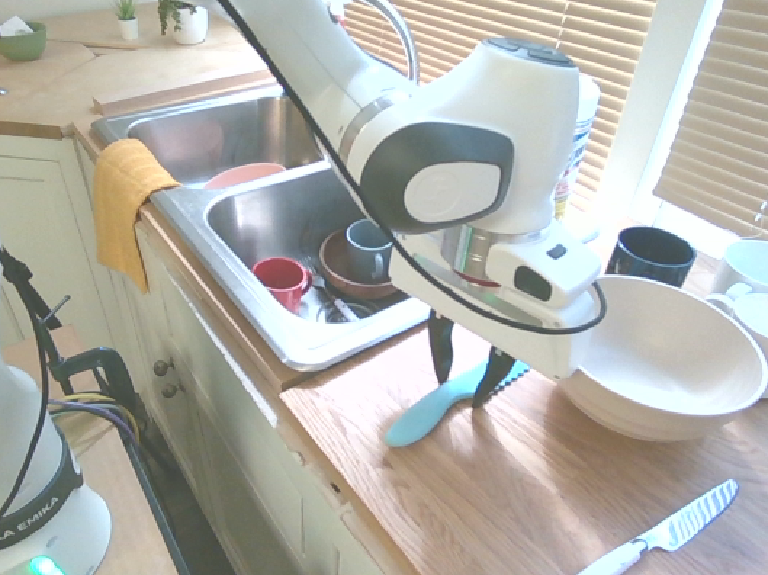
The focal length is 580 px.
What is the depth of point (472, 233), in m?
0.453
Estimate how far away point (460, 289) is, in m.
0.521
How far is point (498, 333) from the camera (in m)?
0.505
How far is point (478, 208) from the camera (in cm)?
40.1
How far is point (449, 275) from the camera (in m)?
0.529
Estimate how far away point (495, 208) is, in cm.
41.0
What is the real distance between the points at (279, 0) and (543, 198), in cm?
24.0
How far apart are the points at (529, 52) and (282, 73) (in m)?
0.179
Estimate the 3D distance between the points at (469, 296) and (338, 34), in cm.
24.9
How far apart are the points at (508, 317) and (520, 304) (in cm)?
2.1
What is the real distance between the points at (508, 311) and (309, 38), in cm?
27.4
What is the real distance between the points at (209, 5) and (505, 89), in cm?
19.8
